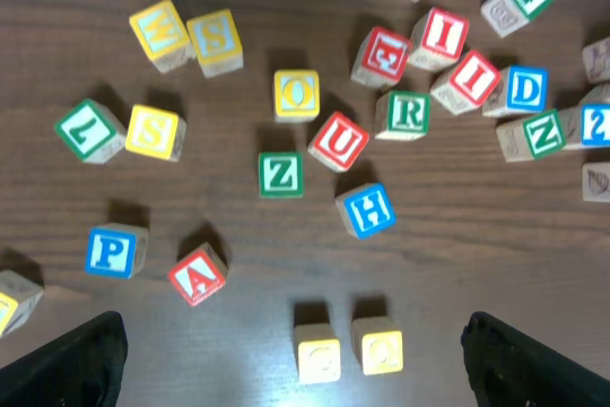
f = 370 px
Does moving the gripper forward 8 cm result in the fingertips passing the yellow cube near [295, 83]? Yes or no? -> No
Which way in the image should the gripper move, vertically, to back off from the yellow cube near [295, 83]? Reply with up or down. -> down
